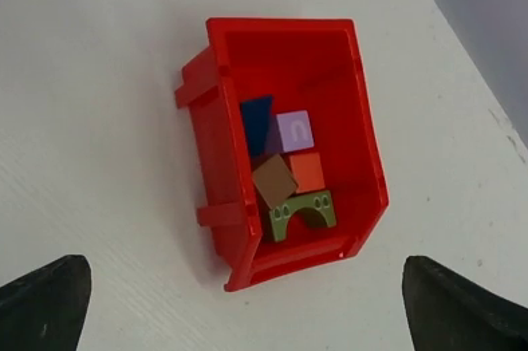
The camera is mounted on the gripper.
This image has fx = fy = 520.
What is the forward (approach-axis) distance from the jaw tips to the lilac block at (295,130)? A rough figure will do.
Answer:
232 mm.
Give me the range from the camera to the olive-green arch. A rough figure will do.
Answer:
413 mm.
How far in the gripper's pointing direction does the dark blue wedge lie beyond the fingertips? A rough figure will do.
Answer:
227 mm.
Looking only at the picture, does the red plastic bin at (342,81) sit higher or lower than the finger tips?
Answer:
Higher.
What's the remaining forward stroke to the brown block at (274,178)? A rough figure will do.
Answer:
170 mm.
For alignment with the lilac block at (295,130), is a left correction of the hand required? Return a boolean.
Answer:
False
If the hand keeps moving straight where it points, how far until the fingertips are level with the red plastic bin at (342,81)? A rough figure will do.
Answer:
264 mm.
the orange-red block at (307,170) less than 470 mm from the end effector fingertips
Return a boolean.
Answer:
True
